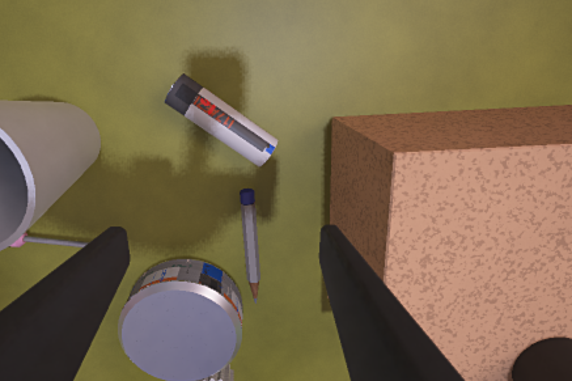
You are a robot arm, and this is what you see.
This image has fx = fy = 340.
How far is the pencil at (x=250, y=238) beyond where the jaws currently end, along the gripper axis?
Around 0.110m forward.
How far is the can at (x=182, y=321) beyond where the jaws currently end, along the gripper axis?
Around 0.082m forward.
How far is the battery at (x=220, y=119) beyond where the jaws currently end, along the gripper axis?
Around 0.101m forward.
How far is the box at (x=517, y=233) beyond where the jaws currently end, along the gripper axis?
Around 0.025m forward.
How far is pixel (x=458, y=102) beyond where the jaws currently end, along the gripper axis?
Around 0.124m forward.
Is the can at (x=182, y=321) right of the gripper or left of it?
Left!
